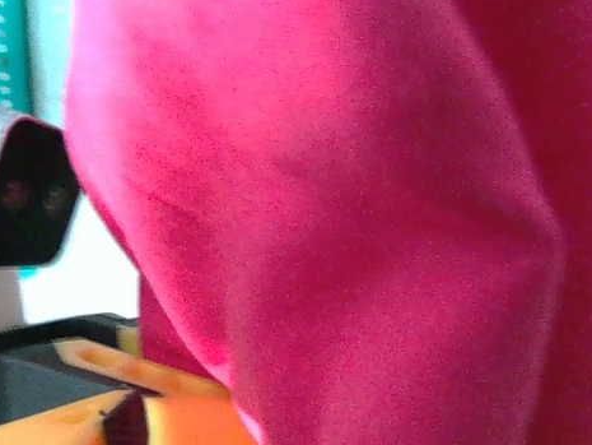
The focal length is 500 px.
> Along the viewing direction, how far away is the spot at x=61, y=72?
about 339 mm
> What's the camera depth reading for the spot at x=18, y=439?
about 72 mm
> The spot at x=484, y=418 — depth?
about 68 mm
> Say which is more distant from the camera: the spot at x=28, y=98 or the spot at x=82, y=329.
the spot at x=28, y=98
> What's the distance to the spot at x=85, y=281 from the camera position?
about 348 mm
> Could you estimate how far the spot at x=35, y=406 is from the camera?
about 111 mm
